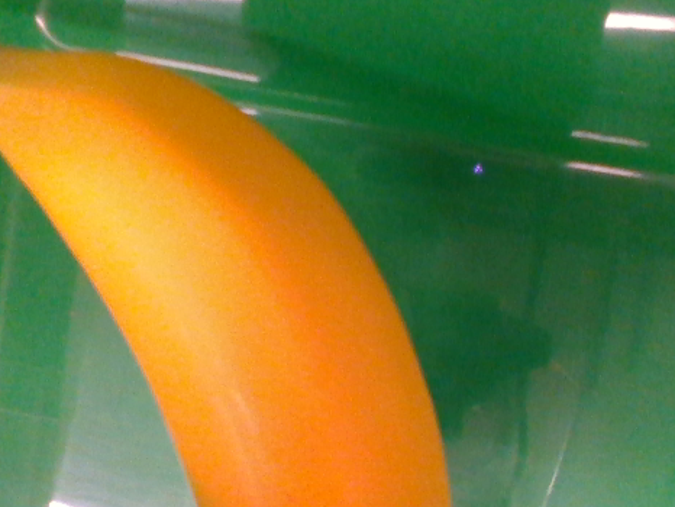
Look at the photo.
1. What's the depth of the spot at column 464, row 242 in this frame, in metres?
0.195 metres.
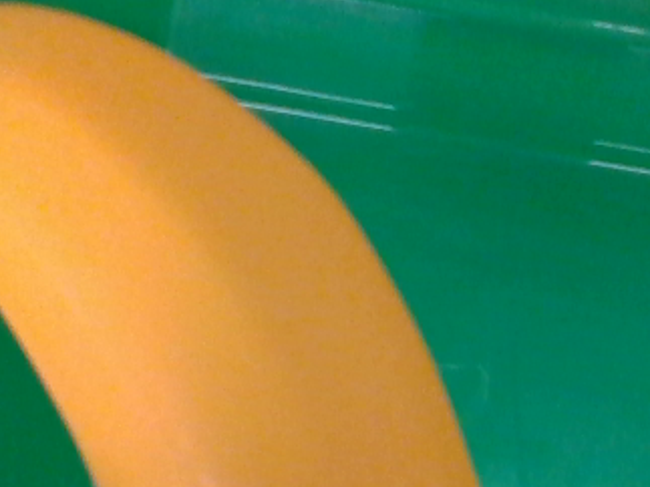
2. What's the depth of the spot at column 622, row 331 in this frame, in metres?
0.392 metres.
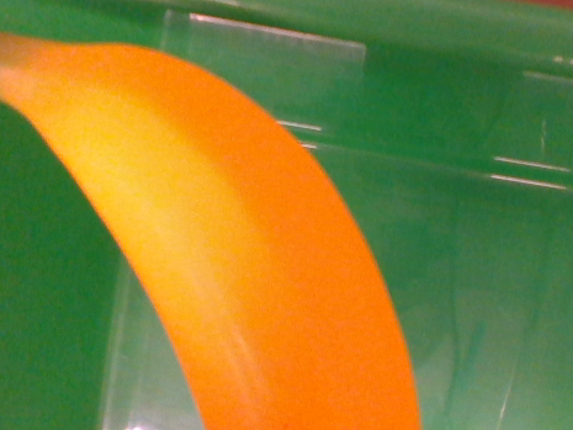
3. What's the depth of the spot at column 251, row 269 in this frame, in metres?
0.110 metres.
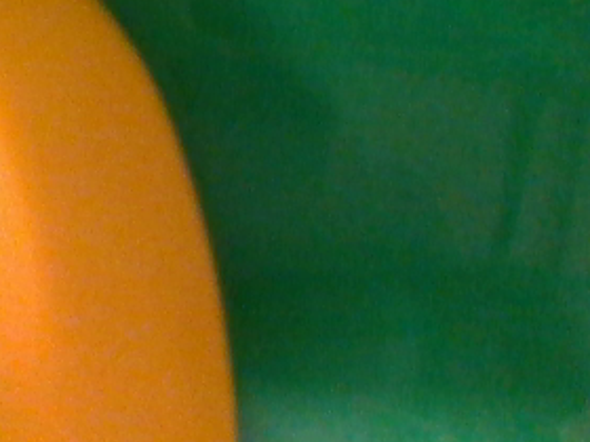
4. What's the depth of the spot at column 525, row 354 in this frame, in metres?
0.167 metres.
